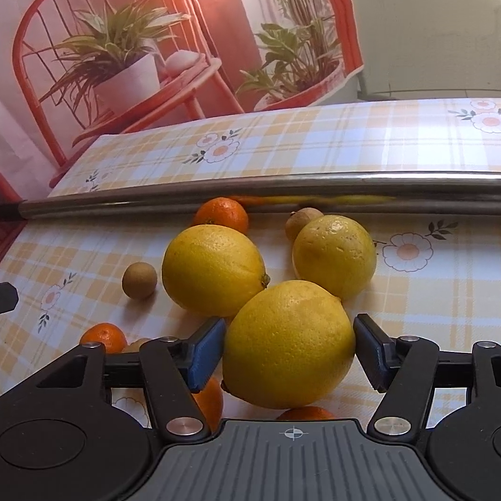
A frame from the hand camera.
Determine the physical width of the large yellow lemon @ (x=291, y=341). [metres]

0.046 metres

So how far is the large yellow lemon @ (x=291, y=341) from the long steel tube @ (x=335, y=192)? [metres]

0.134 metres

